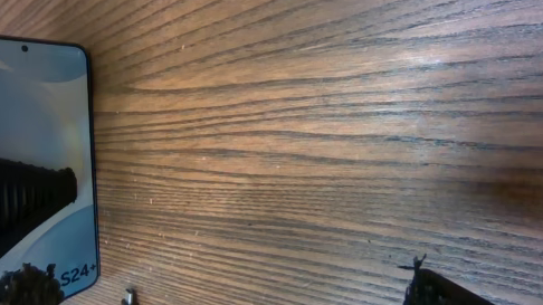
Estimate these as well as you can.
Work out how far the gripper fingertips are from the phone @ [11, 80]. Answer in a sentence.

The phone @ [11, 80] sits 16.1 centimeters from the gripper's fingertips.

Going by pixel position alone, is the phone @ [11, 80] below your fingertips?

No.

